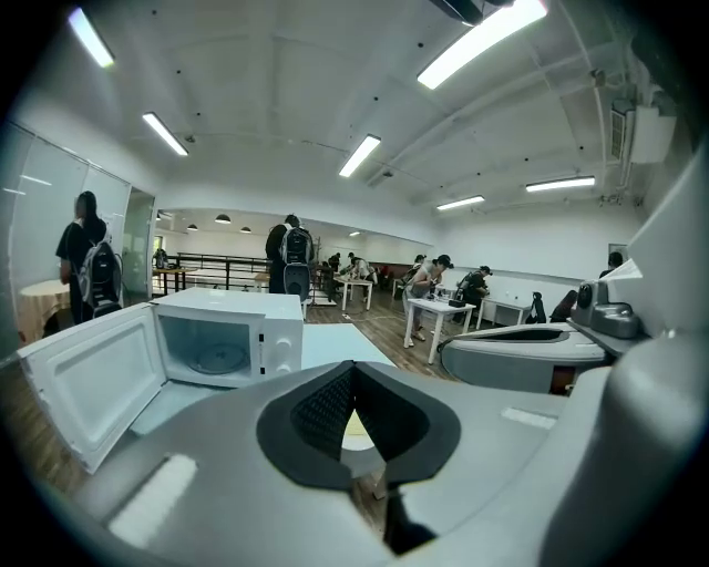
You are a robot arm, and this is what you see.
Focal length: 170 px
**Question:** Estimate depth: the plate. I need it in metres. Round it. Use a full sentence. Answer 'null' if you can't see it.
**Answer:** The plate appears at a camera distance of 0.3 m.

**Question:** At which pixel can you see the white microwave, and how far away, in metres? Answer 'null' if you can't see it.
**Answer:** (227, 344), 0.5 m

